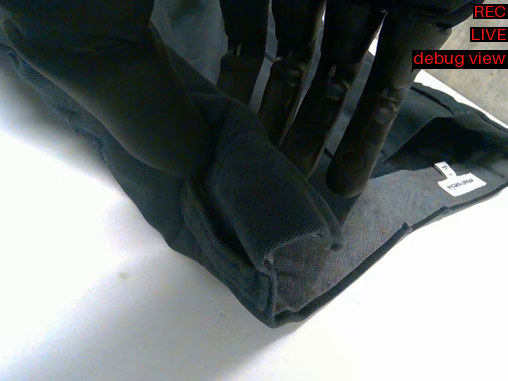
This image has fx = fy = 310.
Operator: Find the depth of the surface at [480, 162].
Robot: 296 millimeters.
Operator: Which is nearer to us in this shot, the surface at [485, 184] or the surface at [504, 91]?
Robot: The surface at [485, 184].
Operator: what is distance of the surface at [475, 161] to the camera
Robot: 295 millimeters.
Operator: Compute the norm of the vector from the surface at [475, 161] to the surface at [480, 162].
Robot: 6 millimeters.
